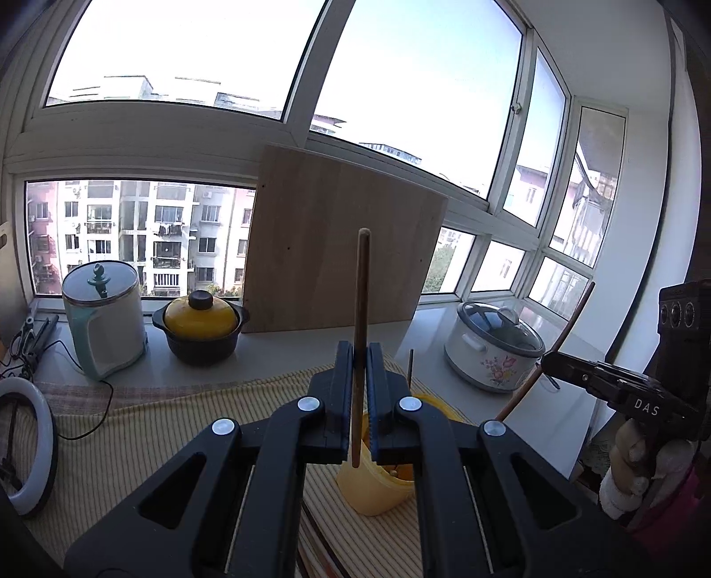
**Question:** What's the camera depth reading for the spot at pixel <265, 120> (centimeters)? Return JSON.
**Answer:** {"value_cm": 45.6}

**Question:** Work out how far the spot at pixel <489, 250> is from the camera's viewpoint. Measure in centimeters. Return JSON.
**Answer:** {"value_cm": 124.1}

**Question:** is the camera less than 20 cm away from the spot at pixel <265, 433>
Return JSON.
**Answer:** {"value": true}

